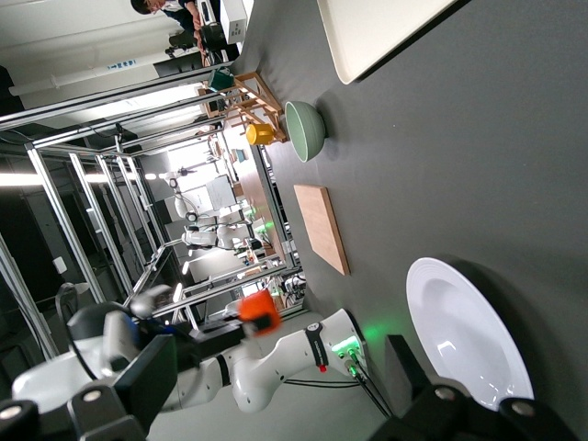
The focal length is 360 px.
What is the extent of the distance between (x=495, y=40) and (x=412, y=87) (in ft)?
0.428

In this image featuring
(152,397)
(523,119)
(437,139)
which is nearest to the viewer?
(152,397)

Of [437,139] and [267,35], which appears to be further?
[267,35]

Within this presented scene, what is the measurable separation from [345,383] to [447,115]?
0.930 metres

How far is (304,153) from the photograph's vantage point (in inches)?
31.10

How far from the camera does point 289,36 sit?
78.3cm

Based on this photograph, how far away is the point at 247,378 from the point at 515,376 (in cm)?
71.9

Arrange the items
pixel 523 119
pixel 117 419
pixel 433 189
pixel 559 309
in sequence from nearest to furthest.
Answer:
1. pixel 117 419
2. pixel 523 119
3. pixel 559 309
4. pixel 433 189

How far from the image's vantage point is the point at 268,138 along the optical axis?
1.157 metres

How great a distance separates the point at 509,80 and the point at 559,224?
0.408 ft

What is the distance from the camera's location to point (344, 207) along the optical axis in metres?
0.804

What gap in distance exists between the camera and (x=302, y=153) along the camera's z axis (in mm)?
795

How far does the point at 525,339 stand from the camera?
1.200ft

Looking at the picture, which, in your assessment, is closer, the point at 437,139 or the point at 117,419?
the point at 117,419

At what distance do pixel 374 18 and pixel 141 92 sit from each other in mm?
1306

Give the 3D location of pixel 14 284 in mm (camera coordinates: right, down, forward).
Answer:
(-1158, 256, 1440)

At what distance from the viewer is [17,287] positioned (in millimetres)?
1443

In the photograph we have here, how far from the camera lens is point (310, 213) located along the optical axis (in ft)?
3.611

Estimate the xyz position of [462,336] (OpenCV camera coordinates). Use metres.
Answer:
(0.221, 0.154, 0.473)

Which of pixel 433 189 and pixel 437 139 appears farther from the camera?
pixel 433 189

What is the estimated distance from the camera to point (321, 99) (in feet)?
2.359

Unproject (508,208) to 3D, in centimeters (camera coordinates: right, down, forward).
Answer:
(19.9, -1.3, 33.2)

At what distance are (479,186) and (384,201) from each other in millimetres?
233
